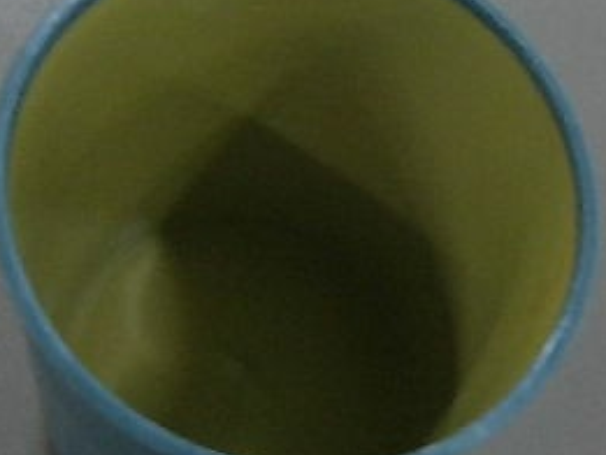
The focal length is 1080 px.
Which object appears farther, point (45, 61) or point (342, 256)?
point (342, 256)

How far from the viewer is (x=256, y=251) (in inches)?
9.38

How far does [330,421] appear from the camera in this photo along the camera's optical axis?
0.739 feet

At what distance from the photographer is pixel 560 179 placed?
155mm

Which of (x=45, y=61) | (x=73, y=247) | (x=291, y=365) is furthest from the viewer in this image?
(x=291, y=365)

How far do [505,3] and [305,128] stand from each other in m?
0.106

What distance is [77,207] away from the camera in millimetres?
199

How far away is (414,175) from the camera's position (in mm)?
197

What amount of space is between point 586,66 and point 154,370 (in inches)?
5.46

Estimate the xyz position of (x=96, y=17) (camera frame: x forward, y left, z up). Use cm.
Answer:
(15.3, 2.9, 3.0)

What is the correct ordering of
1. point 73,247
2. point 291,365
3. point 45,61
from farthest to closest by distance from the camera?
point 291,365 > point 73,247 > point 45,61

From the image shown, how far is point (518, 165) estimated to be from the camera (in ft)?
0.547

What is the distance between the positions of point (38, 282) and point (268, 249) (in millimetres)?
63

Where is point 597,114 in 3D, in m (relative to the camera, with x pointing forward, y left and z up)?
(0.275, -0.077, 0.029)

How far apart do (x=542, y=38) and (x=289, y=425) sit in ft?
0.415

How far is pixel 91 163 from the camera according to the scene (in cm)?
19.0

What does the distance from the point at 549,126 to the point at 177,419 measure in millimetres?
105

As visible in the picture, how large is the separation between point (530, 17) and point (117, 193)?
13.2cm

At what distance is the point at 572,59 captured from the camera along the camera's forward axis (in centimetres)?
28.1

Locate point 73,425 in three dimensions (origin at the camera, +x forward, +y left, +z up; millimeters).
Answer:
(155, 32, -27)

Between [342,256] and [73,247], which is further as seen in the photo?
[342,256]

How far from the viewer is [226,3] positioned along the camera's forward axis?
0.170 m
